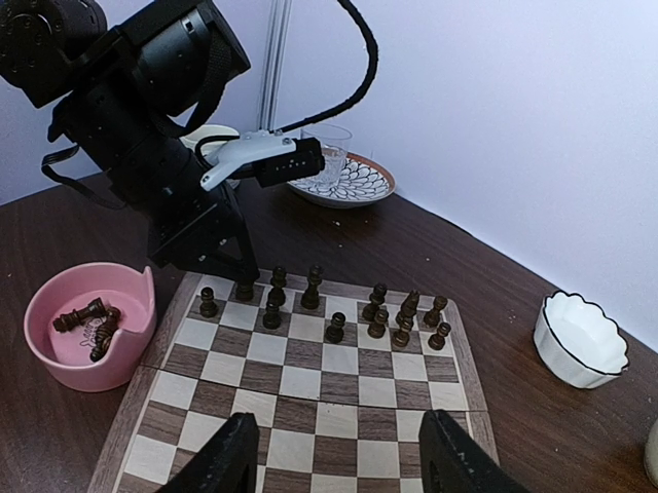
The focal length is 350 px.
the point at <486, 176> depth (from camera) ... 0.537 m
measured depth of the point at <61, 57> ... 0.130 m
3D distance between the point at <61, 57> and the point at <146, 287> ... 0.203 m
